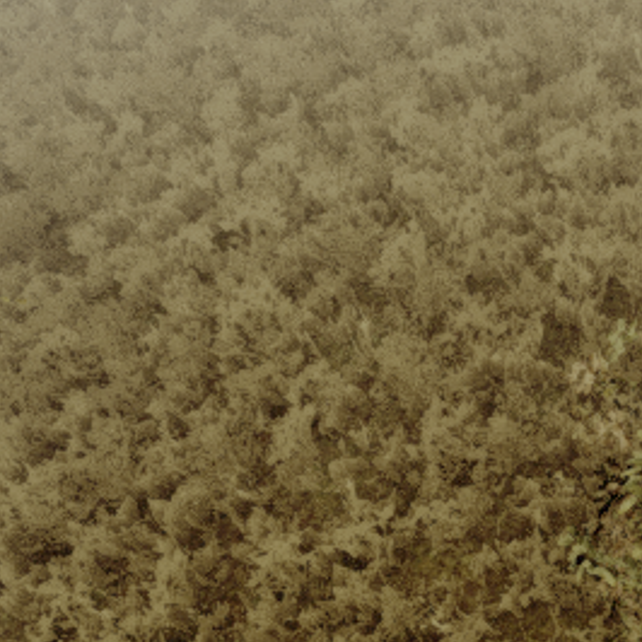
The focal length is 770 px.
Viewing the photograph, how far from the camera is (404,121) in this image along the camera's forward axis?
7.69m

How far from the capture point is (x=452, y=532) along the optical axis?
492cm

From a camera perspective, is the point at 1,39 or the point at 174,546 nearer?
the point at 174,546

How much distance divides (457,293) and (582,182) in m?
1.58

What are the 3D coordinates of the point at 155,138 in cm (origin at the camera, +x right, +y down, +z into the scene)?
(-173, -200, 949)

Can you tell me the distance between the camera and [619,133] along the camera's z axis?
6397mm

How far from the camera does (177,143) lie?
938 cm

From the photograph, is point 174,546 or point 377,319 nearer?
point 174,546

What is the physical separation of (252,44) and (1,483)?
5627mm

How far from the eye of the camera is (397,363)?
5560mm

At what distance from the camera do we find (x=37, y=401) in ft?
22.9

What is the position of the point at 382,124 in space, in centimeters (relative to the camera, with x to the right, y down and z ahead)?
(69, -197, 809)

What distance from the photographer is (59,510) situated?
20.1 ft

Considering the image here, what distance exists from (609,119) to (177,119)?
502 cm

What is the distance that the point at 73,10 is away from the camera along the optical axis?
12684 millimetres

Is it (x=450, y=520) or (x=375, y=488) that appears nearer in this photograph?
(x=450, y=520)

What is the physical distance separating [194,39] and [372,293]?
199 inches

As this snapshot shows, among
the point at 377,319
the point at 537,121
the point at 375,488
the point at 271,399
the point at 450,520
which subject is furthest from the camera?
the point at 537,121

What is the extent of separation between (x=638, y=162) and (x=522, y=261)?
4.79 feet

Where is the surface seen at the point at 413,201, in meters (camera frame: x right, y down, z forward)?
(0.95, -1.14, 7.61)

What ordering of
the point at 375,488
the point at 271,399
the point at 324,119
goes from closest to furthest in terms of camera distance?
the point at 375,488 → the point at 271,399 → the point at 324,119

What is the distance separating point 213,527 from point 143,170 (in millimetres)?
4321

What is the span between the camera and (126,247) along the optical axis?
8.34 m
